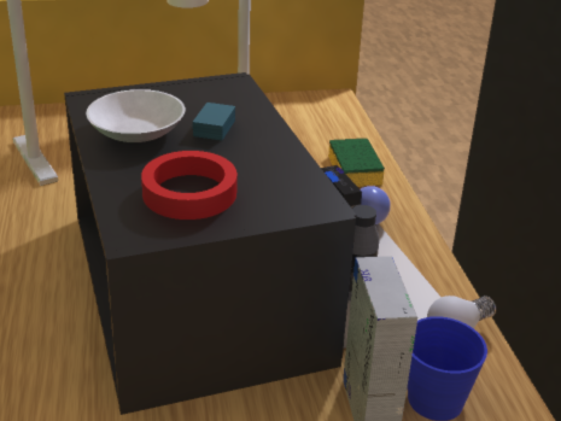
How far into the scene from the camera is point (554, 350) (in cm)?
146.9

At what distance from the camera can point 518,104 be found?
59.61 inches

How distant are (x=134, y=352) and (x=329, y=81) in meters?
0.880

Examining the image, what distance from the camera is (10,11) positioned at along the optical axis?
3.791ft

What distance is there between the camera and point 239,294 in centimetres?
83.8

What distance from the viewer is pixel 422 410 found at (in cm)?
88.7

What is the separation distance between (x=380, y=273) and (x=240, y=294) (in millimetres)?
146

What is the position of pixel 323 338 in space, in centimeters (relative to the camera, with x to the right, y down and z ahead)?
(4.8, 14.3, 91.4)

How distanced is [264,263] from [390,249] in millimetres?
359

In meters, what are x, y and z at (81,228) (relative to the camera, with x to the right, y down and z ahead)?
(-0.284, 0.026, 1.136)

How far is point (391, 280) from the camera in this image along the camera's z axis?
2.642 feet

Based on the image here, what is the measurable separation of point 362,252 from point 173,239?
0.295m

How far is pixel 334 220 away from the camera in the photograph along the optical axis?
82.9cm

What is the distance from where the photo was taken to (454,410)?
880 millimetres
